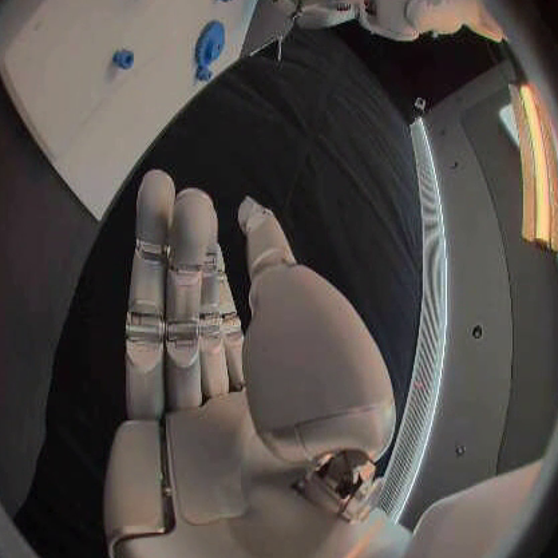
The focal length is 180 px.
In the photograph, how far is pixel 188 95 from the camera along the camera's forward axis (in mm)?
214

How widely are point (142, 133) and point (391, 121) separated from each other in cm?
227.4

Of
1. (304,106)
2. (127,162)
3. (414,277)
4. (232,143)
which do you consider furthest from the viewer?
(414,277)

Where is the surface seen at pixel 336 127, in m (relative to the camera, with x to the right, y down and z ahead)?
(0.363, -0.726, 0.931)

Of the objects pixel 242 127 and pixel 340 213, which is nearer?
pixel 242 127

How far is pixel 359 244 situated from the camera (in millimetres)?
866

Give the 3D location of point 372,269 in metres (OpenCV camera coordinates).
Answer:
(0.499, -0.041, 0.900)

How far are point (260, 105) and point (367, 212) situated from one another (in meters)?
0.71

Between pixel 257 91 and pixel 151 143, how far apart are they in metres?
0.74

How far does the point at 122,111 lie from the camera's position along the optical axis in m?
0.11

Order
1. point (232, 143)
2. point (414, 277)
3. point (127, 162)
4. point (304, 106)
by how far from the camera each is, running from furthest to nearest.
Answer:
point (414, 277) > point (304, 106) > point (232, 143) > point (127, 162)

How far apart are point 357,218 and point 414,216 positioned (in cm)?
89.9

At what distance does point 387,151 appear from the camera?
1236 mm

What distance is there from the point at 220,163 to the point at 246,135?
0.17m

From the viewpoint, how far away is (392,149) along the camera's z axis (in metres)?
1.31

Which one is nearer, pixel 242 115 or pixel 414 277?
pixel 242 115

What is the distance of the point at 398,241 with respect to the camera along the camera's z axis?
1.08m

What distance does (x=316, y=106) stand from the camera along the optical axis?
87.5 cm

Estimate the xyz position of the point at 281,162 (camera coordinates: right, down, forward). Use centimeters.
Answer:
(1.8, -38.6, 69.6)

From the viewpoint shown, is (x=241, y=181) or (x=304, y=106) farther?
(x=304, y=106)

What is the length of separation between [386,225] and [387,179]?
1.145ft

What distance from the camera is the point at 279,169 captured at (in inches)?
26.98

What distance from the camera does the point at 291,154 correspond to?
72.5 centimetres
